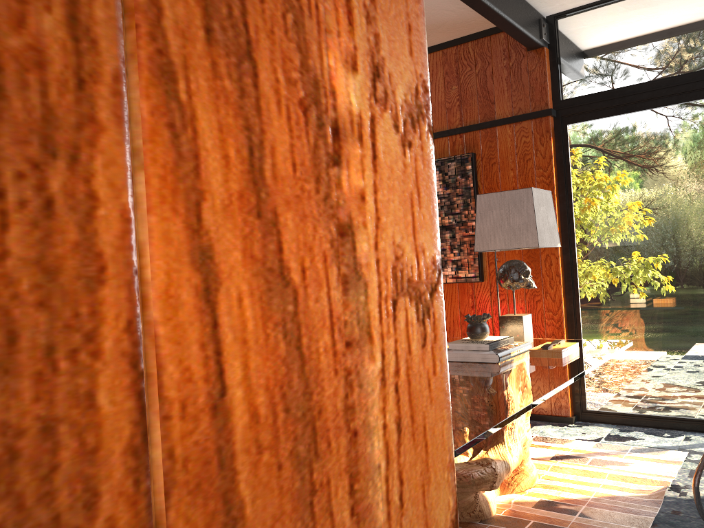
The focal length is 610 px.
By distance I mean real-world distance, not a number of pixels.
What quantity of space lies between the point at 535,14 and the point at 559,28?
0.74 ft

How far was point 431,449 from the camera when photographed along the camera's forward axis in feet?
0.81

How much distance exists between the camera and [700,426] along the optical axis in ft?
11.3

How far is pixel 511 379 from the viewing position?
2.08 meters

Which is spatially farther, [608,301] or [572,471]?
[608,301]

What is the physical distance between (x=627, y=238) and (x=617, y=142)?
1.90 feet

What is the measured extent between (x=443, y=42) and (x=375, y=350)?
14.3ft

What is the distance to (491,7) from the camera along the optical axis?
319 cm

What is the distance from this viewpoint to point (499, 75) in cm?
401

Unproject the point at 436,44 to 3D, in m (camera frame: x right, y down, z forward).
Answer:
(0.59, -1.53, 4.25)

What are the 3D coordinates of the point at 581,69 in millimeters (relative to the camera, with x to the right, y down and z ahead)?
(1427, -1209, 3782)

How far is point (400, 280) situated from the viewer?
24cm

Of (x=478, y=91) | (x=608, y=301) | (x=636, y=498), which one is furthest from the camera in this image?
(x=478, y=91)

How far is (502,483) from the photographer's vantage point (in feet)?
8.85

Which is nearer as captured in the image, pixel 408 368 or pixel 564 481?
pixel 408 368

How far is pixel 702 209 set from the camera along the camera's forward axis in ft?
11.2

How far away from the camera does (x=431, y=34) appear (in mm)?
4069

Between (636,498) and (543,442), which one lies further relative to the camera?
(543,442)

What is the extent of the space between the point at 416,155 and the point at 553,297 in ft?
12.5

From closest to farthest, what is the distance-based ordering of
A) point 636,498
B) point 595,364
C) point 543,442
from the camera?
point 595,364 → point 636,498 → point 543,442

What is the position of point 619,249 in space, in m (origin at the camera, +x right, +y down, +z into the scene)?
(1.62, -0.09, 3.69)

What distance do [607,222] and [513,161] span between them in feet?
2.31

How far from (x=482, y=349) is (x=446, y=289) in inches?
69.8
